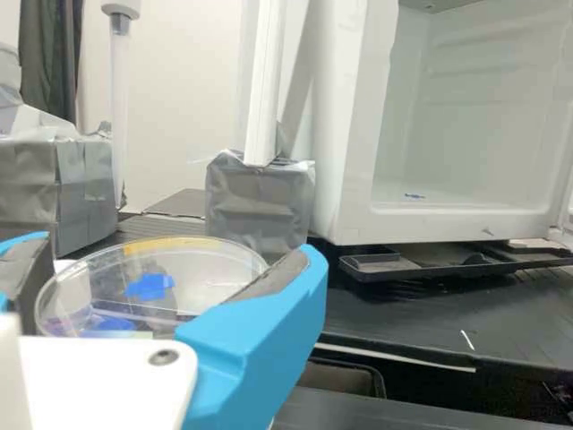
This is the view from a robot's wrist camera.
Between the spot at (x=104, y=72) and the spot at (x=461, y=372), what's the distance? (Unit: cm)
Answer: 138.7
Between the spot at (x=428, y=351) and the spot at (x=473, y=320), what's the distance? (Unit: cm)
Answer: 7.6
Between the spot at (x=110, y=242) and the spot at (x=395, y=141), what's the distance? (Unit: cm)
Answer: 51.5
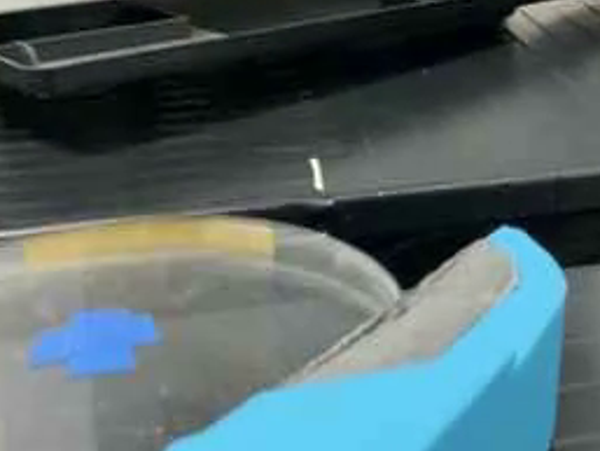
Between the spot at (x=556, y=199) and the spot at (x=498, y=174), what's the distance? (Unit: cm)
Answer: 1.9
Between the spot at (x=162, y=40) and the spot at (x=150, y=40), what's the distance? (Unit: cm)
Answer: 0.5
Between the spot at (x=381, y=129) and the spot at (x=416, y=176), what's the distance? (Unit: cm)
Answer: 4.6
